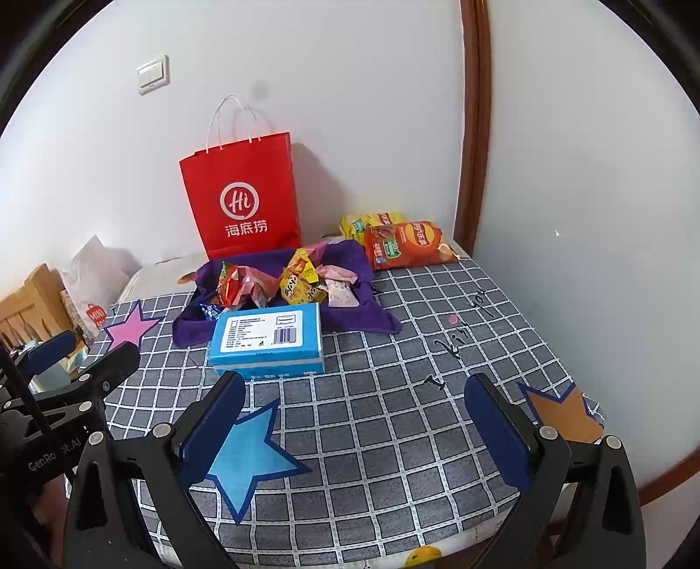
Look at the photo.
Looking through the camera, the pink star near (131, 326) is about 419 millimeters away.
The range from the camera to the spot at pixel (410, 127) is 563 millimeters.
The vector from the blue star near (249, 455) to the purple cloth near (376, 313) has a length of 269 millimeters.
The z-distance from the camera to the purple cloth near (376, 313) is 408 millimeters.
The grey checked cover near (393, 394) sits 328 millimeters from the camera.
